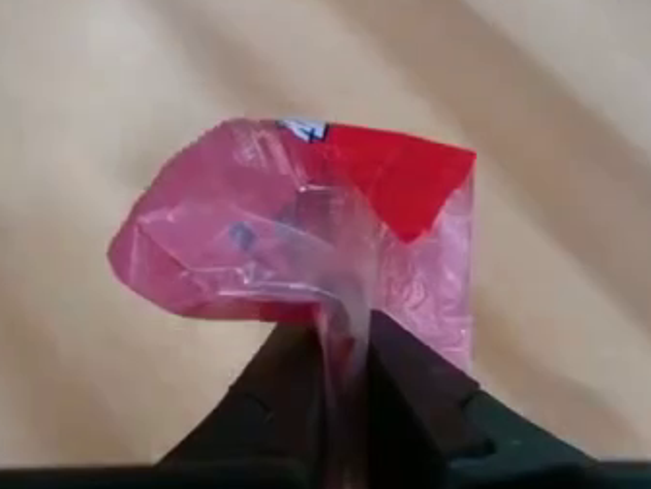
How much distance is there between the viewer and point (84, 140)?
0.689 feet

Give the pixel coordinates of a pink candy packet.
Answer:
[305,239]

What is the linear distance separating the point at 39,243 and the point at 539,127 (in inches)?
6.64

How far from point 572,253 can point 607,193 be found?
0.019m

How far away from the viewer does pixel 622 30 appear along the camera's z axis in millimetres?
174

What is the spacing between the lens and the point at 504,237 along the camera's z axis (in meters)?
0.184

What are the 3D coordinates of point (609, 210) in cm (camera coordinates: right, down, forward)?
(7.8, -0.9, 17.8)

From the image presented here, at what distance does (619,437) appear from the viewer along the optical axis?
18.2 cm

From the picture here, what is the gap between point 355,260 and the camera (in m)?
0.100

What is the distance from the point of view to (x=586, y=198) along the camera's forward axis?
179 mm

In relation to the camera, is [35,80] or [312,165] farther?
[35,80]

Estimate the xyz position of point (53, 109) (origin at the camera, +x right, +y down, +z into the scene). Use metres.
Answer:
(-0.095, -0.047, 0.212)

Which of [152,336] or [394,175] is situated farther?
[152,336]

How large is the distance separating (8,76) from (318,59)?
113 millimetres

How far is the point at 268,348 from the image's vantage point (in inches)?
3.57

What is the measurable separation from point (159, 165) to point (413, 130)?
0.083 metres

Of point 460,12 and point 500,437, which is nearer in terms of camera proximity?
point 500,437

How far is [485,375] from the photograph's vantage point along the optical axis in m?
0.189
